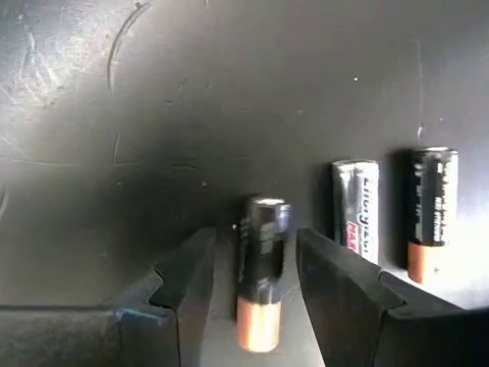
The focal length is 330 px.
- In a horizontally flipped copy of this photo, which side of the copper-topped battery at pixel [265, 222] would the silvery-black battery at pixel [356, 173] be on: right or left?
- left
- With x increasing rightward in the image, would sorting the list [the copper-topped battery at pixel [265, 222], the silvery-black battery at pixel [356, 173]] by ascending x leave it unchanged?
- yes
